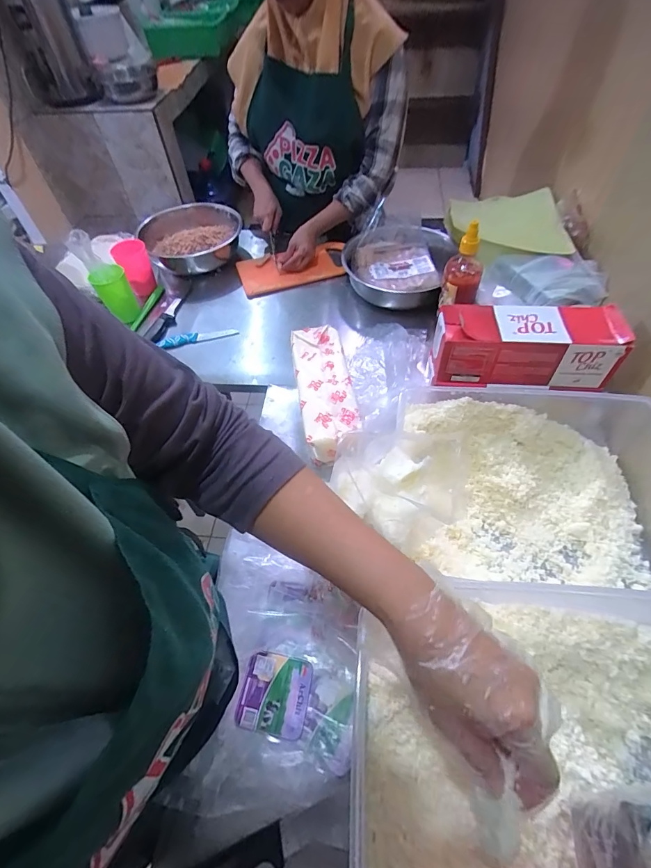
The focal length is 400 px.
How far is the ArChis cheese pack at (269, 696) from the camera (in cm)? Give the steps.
Endpoints: (285, 655), (265, 734)
Physical span ≈ 9.7 cm
Apparent span = √((285 − 265)² + (734 − 655)²) = 81 px
Distance from the camera = focal length × physical span / apparent span = 400 × 9.7 / 81 = 47.9 cm
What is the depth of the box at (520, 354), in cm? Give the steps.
Endpoints: (431, 349), (633, 347)
Physical span ≈ 32.3 cm
Apparent span = √((633 − 431)² + (349 − 347)²) = 202 px
Distance from the camera = focal length × physical span / apparent span = 400 × 32.3 / 202 = 64.0 cm
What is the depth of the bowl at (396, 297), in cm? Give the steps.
Endpoints: (342, 251), (455, 251)
Physical span ≈ 26.5 cm
Apparent span = 455 − 342 = 113 px
Distance from the camera = focal length × physical span / apparent span = 400 × 26.5 / 113 = 93.8 cm
